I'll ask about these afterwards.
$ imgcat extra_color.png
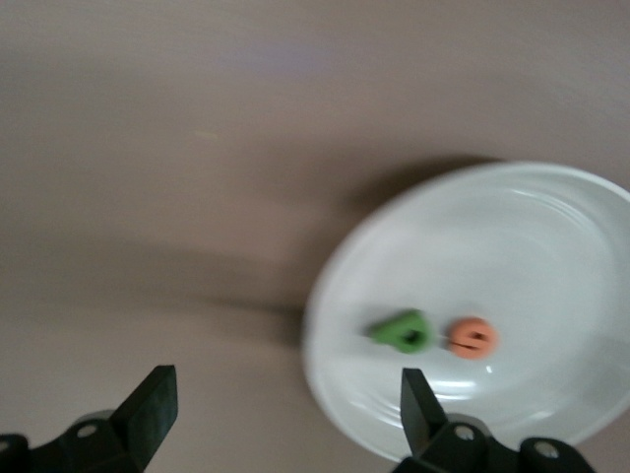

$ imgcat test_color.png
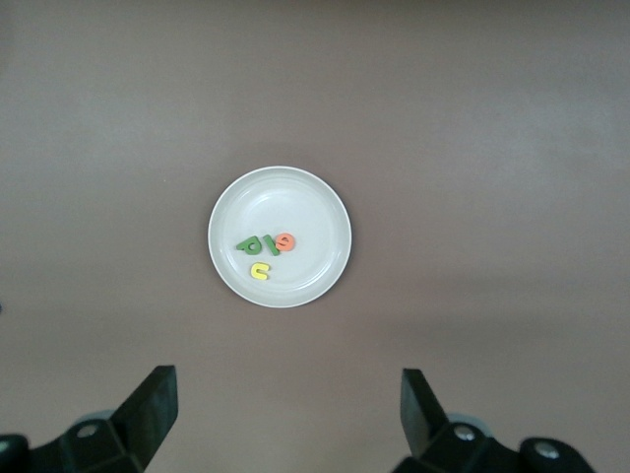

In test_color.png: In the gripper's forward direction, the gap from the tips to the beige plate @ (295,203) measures three hundred eighty-six millimetres.
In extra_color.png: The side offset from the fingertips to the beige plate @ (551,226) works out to one hundred thirty-three millimetres right.
